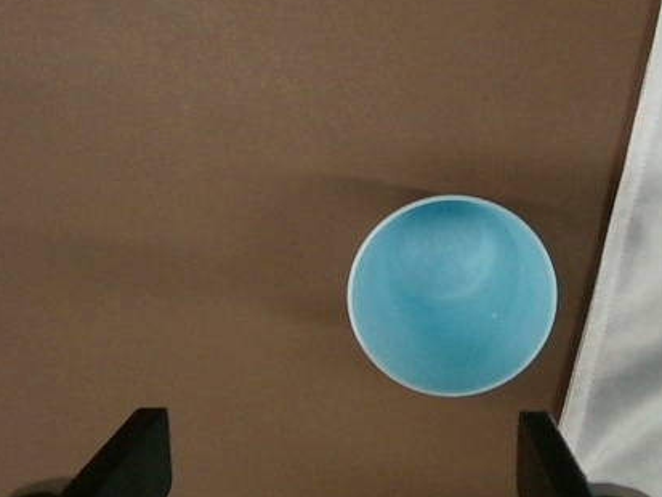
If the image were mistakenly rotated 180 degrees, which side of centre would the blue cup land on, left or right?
left
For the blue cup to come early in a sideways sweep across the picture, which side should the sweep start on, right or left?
right
